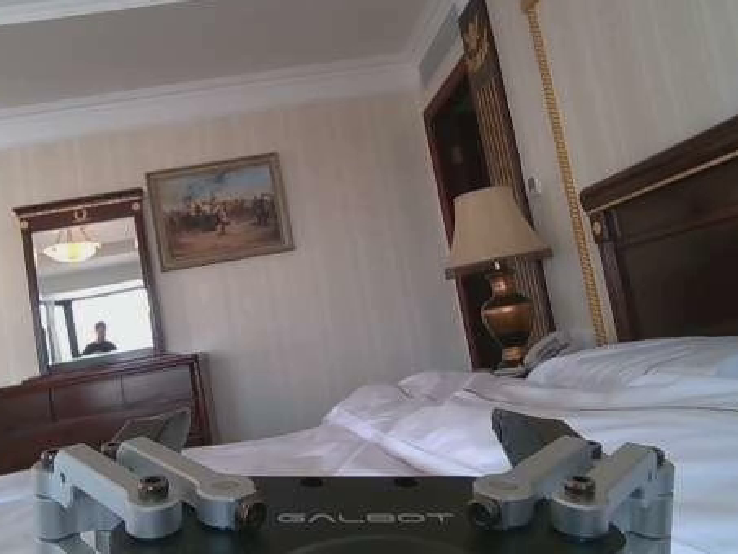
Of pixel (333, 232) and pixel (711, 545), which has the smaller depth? pixel (711, 545)
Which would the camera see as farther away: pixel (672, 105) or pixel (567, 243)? pixel (567, 243)
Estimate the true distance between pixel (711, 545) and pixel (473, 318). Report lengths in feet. 11.0 feet
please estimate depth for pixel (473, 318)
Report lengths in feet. 12.5 feet
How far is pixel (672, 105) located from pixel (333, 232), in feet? 7.5 feet
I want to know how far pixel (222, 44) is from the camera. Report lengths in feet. 11.1 feet
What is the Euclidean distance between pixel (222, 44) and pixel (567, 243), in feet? 6.9 feet
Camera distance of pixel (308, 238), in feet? 12.6 feet
